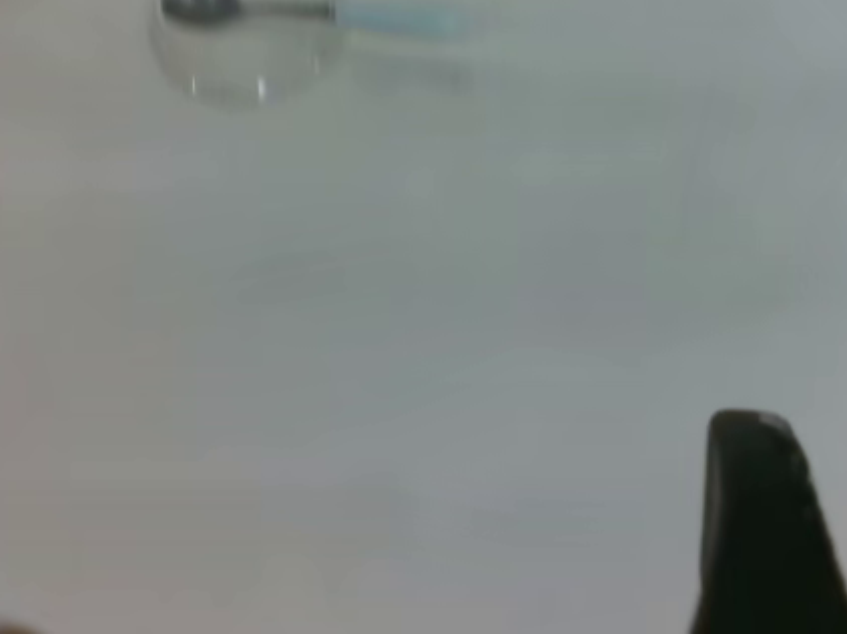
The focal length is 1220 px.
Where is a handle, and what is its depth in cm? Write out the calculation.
Position in the image: (434, 23)
Edge pixels: (335, 19), (464, 22)
Span in the image = √((464 - 335)² + (22 - 19)²) = 129 px
Physical span ≈ 5.9 cm
Distance from the camera = focal length × physical span / span in the image = 1220 × 5.9 / 129 = 55.8 cm
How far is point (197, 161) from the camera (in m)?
0.524
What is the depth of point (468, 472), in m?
0.461
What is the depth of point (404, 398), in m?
0.475
